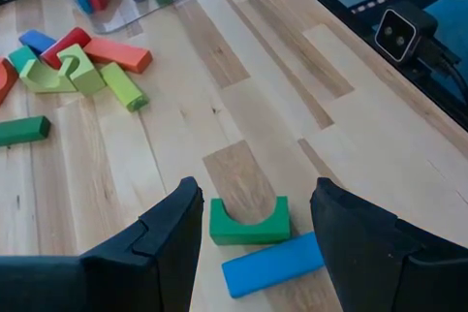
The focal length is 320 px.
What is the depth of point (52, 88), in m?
0.377
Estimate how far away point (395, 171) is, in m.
0.275
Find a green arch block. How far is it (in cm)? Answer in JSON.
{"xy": [229, 233], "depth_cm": 23.4}
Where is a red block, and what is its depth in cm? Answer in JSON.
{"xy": [76, 37], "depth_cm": 39.9}
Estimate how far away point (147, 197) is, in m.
0.291
